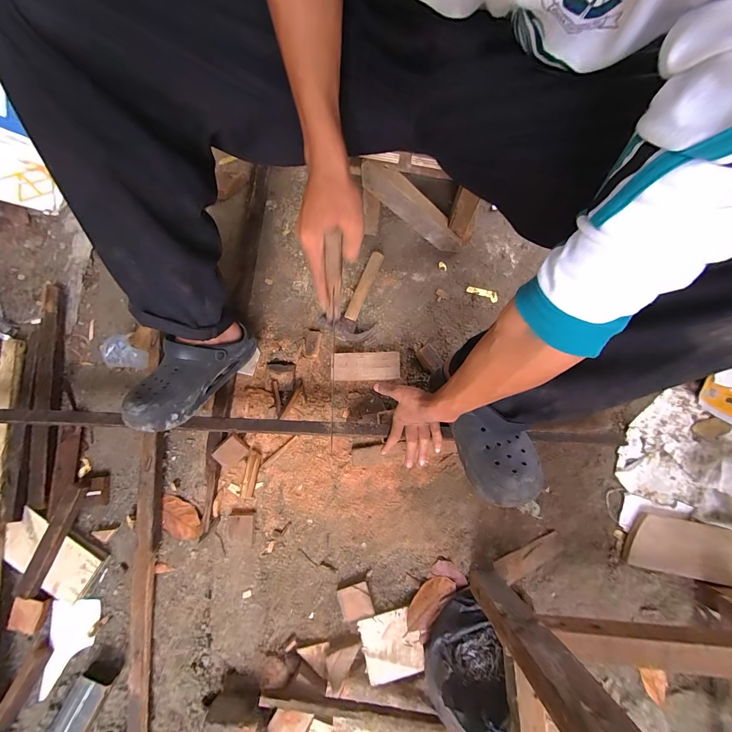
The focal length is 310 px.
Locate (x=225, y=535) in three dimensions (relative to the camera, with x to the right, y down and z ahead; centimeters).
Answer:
(-28.5, 34.3, 63.5)

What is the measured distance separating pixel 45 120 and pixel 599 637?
969 mm

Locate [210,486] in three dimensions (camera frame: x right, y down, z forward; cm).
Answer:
(-31.6, 24.6, 64.0)

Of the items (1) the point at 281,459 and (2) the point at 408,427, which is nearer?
(2) the point at 408,427

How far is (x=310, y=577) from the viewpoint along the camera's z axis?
637 millimetres

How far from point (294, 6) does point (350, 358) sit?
503mm

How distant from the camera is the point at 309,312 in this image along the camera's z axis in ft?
2.417

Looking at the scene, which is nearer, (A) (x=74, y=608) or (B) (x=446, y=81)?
(B) (x=446, y=81)

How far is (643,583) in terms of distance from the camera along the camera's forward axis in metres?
0.627

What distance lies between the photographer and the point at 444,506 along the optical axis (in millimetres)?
656

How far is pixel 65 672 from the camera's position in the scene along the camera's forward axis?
59.4 centimetres

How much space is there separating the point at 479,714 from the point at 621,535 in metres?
0.423

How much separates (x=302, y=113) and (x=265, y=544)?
0.710m

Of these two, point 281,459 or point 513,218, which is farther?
point 281,459

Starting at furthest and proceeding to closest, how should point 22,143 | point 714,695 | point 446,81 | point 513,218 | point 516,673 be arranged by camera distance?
point 22,143 > point 714,695 > point 516,673 > point 513,218 > point 446,81

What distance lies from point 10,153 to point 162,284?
0.701 metres

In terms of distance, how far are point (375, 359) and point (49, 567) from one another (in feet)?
2.453

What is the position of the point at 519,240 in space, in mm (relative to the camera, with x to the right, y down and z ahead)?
(372, -305, 763)

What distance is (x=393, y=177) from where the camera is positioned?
0.584 metres

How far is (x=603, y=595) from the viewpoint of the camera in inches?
24.99

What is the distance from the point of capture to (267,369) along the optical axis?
70.6 cm

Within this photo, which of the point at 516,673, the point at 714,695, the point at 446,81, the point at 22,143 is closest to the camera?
the point at 446,81

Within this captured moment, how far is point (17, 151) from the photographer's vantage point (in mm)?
749
